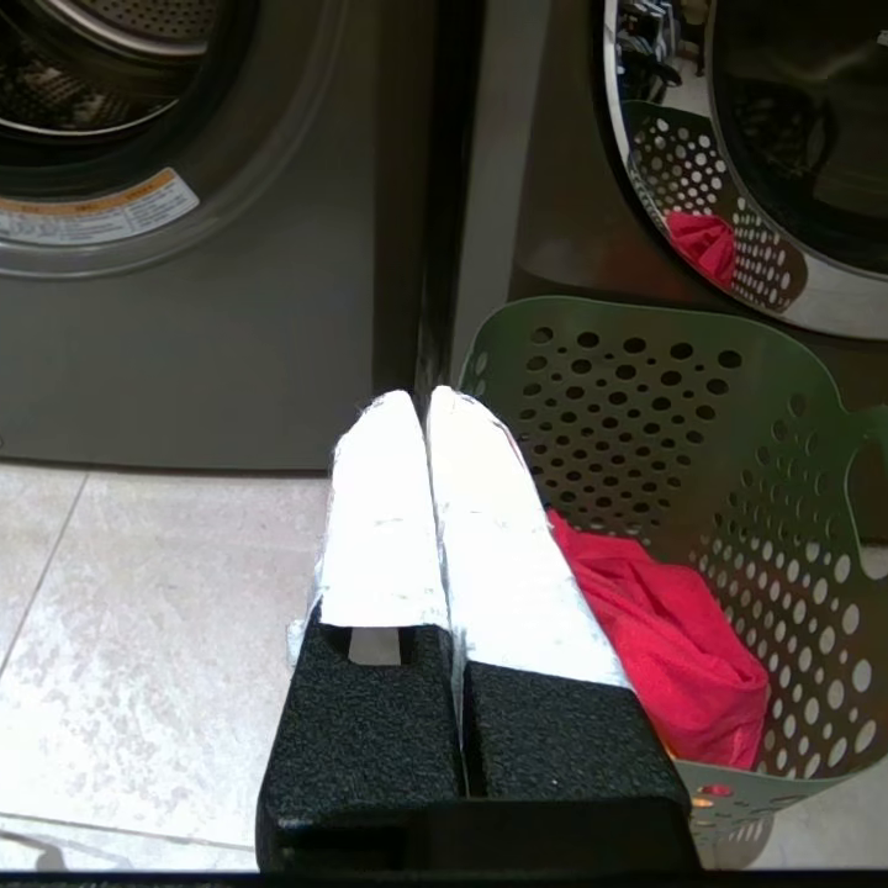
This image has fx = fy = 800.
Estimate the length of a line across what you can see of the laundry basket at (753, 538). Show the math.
Real size ≈ 36.9 cm
Edges: (632, 306), (871, 765)
Size in the image = √((871 - 632)² + (765 - 306)²) = 517 px
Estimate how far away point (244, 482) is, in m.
0.924
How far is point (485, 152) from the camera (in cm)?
61.2
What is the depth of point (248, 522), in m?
0.889
